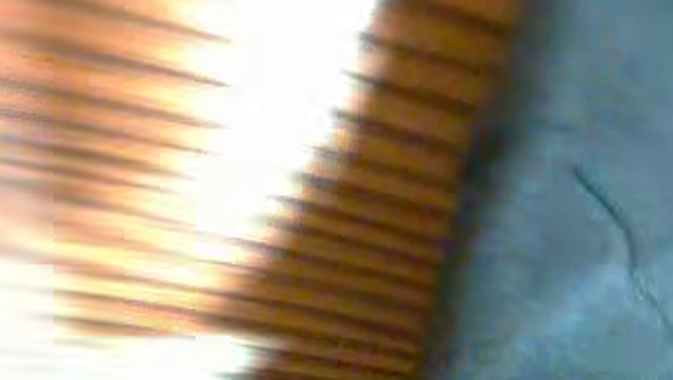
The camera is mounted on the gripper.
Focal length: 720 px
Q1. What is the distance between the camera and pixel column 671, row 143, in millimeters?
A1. 97

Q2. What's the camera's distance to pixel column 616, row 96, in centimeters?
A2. 9.4

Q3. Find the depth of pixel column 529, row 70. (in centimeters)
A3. 9.3

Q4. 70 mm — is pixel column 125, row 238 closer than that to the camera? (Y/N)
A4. N

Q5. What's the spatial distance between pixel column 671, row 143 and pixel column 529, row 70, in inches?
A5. 0.9

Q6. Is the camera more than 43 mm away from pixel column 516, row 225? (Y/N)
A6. Y

